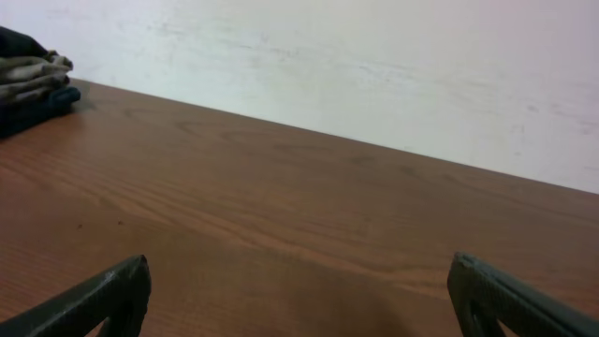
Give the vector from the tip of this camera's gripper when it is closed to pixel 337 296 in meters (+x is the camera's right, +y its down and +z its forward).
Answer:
(0.039, 0.089, 0.196)

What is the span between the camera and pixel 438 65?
521 millimetres

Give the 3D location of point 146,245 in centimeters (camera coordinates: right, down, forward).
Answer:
(-15.5, 8.1, 31.1)

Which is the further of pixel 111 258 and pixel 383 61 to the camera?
pixel 383 61

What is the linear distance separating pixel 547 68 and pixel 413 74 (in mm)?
207

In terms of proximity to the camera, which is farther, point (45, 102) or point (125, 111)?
point (125, 111)

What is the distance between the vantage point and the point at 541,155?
1.812ft

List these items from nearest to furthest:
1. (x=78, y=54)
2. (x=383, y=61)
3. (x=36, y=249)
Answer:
(x=36, y=249)
(x=383, y=61)
(x=78, y=54)

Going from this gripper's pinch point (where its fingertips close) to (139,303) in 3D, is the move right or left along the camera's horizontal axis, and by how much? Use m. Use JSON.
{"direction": "left", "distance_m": 0.047}

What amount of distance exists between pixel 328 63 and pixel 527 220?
411 mm

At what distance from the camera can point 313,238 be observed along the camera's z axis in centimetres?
35.6

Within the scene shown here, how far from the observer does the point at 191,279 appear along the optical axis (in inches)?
11.20

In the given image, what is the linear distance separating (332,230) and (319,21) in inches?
14.48

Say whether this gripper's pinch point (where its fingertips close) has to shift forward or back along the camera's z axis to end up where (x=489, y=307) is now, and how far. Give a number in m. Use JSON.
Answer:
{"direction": "back", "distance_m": 0.021}

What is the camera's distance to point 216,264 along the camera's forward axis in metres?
0.304

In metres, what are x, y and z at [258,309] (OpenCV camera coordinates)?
(-0.034, 0.126, 0.268)

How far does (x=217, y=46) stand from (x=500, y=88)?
518 mm

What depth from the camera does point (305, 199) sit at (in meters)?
0.418

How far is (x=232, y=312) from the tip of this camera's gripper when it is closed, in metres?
0.198

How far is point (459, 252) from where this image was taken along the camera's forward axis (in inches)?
14.58

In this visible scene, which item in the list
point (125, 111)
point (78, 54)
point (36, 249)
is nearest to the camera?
point (36, 249)

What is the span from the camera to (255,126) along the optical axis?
23.81 inches

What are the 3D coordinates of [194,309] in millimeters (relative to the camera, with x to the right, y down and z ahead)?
(-88, 122, 259)

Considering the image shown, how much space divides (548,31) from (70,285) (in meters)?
0.695

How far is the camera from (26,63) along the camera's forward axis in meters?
0.493

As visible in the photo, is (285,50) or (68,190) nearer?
(68,190)

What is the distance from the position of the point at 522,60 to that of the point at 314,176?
39.0cm
